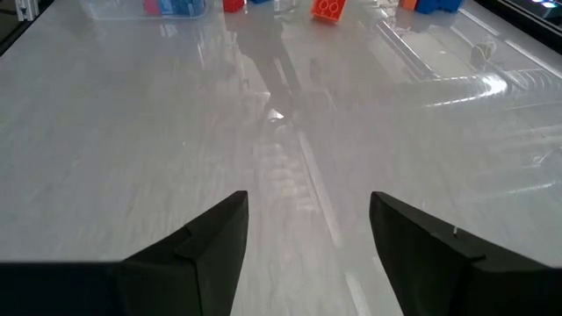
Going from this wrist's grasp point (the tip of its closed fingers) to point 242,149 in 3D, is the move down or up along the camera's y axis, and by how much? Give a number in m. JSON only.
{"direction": "up", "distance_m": 0.026}

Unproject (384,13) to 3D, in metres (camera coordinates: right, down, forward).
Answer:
(0.173, -0.237, 0.467)

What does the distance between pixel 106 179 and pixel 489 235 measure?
0.983 feet

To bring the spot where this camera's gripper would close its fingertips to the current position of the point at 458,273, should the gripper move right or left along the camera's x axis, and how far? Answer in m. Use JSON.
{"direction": "right", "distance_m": 0.028}

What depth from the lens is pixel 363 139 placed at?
0.888 ft

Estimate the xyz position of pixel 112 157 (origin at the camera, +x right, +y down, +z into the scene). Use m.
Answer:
(-0.147, 0.000, 0.251)

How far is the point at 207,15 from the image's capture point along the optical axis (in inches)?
17.74

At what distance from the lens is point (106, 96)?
0.310m

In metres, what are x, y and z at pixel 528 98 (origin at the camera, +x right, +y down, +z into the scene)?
(0.280, -0.066, 0.318)

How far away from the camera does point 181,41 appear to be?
39.3 cm

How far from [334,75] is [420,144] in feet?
0.436

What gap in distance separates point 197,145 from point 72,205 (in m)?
0.106

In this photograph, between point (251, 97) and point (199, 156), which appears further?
point (251, 97)

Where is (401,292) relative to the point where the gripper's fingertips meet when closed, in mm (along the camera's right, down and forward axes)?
(26, 22, -25)

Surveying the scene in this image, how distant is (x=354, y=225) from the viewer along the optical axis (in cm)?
21.0

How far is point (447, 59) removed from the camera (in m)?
0.373

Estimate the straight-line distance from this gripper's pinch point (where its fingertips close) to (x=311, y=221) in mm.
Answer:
108

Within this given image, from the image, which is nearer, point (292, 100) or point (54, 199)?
point (54, 199)

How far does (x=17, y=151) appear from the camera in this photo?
254 mm

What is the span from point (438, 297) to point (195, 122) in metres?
0.256

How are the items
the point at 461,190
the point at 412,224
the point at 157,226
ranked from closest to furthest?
the point at 412,224 → the point at 157,226 → the point at 461,190

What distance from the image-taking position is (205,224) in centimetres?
7.7

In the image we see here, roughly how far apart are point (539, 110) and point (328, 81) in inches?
8.98

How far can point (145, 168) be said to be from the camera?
24.2 cm

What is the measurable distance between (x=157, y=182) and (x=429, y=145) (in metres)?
0.245

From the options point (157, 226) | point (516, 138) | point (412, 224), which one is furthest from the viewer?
point (516, 138)

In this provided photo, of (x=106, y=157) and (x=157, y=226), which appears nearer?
(x=157, y=226)
